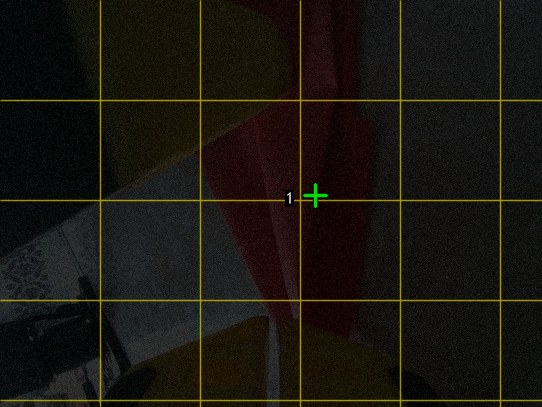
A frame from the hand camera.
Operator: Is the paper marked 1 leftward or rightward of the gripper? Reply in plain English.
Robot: Right.
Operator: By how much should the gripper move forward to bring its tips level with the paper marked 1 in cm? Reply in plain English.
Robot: 1.3 cm in the pointing direction.
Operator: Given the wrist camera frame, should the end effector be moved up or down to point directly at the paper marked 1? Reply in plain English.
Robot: Up in the wrist-cam view.
